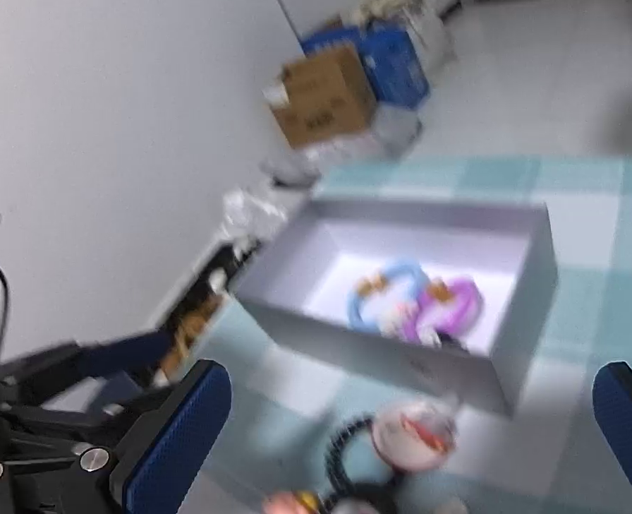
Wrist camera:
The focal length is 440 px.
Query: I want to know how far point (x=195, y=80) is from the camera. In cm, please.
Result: around 112.6 centimetres
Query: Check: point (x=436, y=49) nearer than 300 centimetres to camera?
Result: yes
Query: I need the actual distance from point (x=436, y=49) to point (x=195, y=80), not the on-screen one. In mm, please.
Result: around 941 millimetres
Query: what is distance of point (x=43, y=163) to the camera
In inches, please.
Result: around 34.1 inches
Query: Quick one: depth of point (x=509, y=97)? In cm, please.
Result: around 124.4 centimetres
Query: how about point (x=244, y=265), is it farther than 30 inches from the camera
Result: yes
